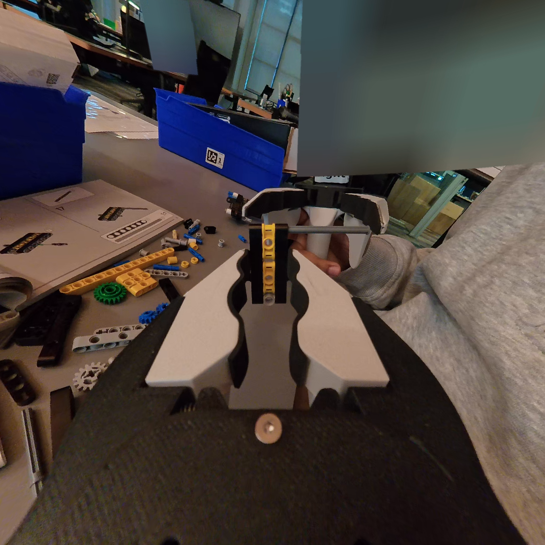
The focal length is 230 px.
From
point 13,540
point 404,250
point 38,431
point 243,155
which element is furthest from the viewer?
point 243,155

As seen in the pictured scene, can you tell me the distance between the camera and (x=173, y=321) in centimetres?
8.2

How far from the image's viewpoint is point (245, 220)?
37.3 cm

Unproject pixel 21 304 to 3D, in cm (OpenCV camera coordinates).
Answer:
(-16.3, 2.1, 14.9)

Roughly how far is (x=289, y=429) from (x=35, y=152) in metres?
0.338

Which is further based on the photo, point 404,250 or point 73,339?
point 404,250

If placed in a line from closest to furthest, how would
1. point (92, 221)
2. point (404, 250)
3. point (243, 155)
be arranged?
point (92, 221) → point (404, 250) → point (243, 155)

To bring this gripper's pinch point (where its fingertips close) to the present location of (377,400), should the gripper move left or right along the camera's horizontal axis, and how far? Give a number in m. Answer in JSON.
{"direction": "right", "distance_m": 0.027}

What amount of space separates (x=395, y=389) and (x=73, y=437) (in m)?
0.080

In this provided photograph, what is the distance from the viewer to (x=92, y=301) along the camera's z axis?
0.592 ft

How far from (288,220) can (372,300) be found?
168 mm

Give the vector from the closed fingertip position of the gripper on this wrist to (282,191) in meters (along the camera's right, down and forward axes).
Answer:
(0.008, -0.053, 0.039)

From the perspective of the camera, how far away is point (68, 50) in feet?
0.702

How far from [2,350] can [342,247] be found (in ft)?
0.906

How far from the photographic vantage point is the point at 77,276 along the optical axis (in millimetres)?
184

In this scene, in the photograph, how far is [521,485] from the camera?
0.113 metres

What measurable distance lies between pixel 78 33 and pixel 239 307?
2.733m

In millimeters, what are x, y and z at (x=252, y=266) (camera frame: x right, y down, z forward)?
(-13, -4, 149)

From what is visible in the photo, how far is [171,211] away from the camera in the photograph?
0.325 metres

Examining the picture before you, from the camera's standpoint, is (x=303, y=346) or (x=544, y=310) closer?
(x=303, y=346)

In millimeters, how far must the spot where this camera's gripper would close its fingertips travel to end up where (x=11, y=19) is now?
279

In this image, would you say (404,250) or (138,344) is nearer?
(138,344)

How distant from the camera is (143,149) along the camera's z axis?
0.463 meters

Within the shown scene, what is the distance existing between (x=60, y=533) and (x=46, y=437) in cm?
11.9

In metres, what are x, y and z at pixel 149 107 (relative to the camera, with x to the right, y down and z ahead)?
(-1.270, -1.701, 2.361)

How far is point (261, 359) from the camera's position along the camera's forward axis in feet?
0.640

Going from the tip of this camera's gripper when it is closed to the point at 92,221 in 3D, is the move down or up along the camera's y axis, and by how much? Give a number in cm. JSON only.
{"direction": "up", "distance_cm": 3.9}
